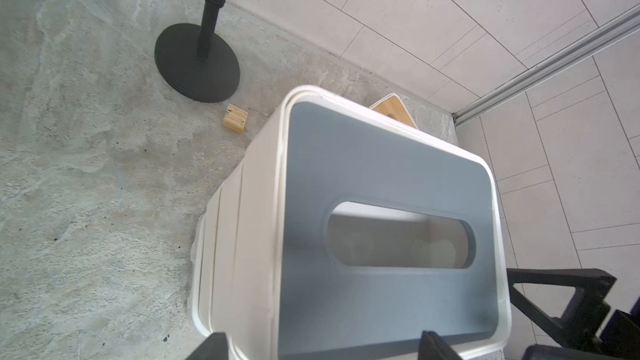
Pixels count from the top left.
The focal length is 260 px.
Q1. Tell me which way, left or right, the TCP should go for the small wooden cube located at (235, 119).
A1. left

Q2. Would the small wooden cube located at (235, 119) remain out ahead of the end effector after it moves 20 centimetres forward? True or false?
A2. true

